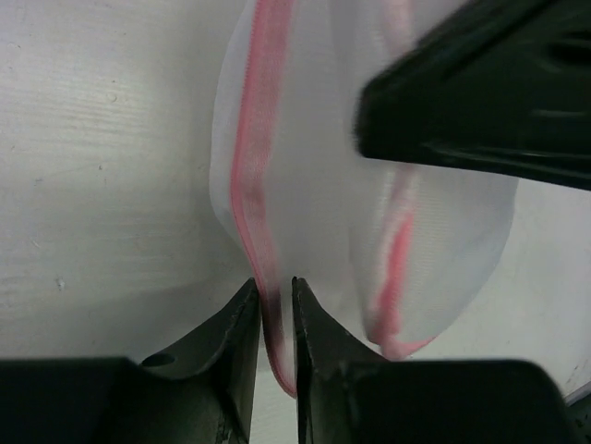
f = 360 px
pixel (429,345) camera depth ... 26 centimetres.
lens-to-pixel (452,96) distance ... 7 centimetres.
estimated depth of pixel (462,289) ... 27 centimetres.
distance camera to pixel (31,302) ... 12 centimetres.
